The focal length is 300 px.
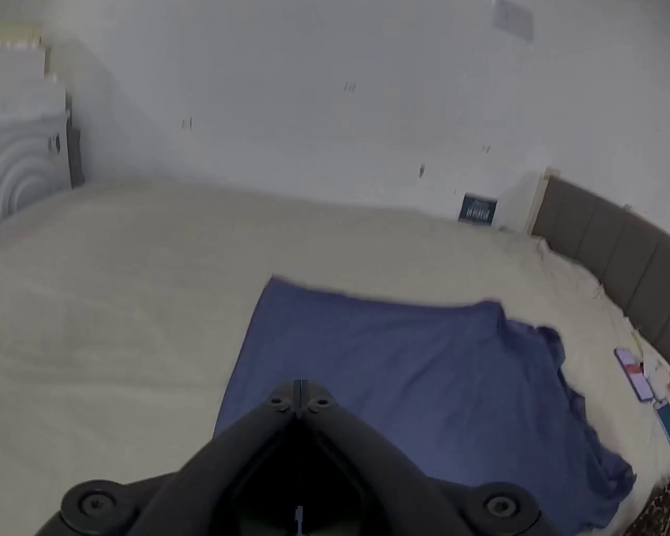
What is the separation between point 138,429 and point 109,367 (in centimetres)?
11.2

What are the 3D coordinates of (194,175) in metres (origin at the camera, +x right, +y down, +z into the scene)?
(-0.592, -0.392, 1.119)

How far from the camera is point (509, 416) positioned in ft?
1.203

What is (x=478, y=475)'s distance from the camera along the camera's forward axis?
28.7 centimetres

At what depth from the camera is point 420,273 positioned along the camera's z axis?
701 mm

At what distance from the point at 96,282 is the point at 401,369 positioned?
0.569 meters

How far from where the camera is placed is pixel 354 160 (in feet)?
3.681

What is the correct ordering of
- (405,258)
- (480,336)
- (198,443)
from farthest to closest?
(405,258), (480,336), (198,443)

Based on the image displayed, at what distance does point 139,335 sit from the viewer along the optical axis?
0.375 metres

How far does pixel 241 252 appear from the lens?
2.105 feet

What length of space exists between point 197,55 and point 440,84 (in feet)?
3.183

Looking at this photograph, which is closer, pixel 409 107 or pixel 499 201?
pixel 409 107

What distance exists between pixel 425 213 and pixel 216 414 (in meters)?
1.100

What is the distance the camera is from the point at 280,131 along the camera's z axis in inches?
41.50

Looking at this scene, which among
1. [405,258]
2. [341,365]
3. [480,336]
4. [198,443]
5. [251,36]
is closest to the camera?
[198,443]

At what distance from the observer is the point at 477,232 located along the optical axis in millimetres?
1082

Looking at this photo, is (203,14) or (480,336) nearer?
(480,336)

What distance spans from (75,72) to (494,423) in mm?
1899

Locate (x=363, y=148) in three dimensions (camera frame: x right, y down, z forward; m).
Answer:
(0.118, -0.466, 1.100)

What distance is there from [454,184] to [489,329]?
840mm

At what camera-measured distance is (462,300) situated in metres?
0.620

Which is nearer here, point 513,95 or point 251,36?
point 251,36

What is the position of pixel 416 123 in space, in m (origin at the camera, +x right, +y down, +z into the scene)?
(0.336, -0.562, 1.056)
